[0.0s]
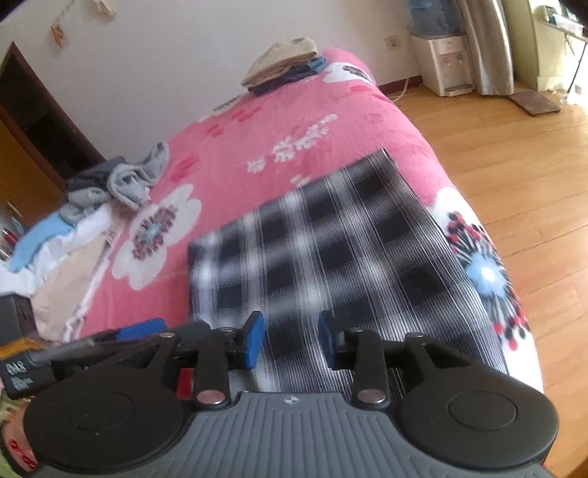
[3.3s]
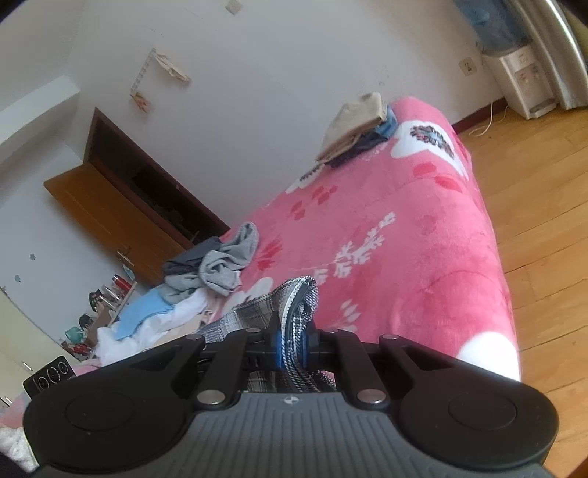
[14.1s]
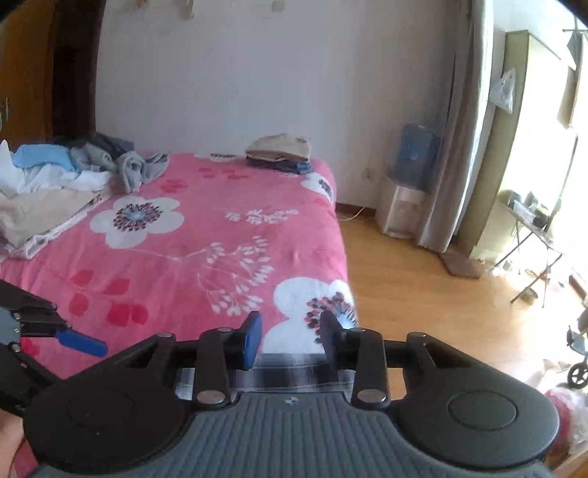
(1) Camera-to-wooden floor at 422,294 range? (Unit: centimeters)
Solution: 121 cm.
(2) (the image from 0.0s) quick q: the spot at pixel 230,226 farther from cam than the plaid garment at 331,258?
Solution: Yes.
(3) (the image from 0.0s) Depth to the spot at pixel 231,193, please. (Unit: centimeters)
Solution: 39 cm.
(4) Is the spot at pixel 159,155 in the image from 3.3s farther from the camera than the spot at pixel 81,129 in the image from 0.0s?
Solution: Yes.
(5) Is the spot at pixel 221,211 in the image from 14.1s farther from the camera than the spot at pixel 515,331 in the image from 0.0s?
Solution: Yes.
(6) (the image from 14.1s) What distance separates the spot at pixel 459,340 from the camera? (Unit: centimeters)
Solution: 97 cm.
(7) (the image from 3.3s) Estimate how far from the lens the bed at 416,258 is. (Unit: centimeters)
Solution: 31 cm.
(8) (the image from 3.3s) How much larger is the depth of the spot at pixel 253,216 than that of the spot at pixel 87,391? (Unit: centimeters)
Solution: 102 cm.
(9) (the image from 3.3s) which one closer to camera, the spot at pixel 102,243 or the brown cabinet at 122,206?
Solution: The spot at pixel 102,243.
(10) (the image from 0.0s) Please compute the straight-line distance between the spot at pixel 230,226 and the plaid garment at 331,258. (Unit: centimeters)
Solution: 14 cm.
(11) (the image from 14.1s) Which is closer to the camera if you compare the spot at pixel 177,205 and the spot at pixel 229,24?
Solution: The spot at pixel 177,205.
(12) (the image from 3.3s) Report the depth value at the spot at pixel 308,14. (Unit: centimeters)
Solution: 97 cm.
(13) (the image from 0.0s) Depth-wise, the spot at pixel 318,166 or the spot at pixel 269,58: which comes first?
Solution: The spot at pixel 318,166.
